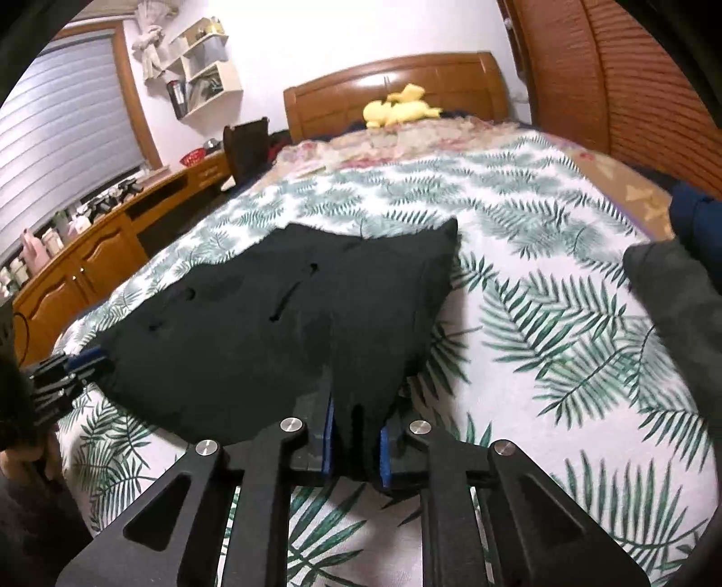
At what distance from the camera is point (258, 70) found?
1.48 m

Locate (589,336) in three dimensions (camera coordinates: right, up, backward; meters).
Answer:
(0.197, -0.031, -0.168)

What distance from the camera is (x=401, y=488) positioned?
65 millimetres

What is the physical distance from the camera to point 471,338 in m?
0.21

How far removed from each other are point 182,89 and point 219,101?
1.211 feet

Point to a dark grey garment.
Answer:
[677, 307]

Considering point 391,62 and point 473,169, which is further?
point 391,62

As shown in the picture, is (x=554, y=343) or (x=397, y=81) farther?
(x=397, y=81)

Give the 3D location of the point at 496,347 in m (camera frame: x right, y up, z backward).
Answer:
(0.113, -0.038, -0.197)

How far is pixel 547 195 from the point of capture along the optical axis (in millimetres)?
362

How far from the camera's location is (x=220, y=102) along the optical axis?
5.333ft

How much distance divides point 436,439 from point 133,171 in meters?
2.26

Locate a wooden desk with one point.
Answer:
(90, 253)

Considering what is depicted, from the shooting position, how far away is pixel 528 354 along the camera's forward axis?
0.18 metres

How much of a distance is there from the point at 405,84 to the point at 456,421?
186.7 cm

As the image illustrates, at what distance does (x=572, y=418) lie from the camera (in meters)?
0.12

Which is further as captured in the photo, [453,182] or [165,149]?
[165,149]

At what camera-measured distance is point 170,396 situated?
0.625ft

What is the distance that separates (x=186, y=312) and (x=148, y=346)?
0.215ft
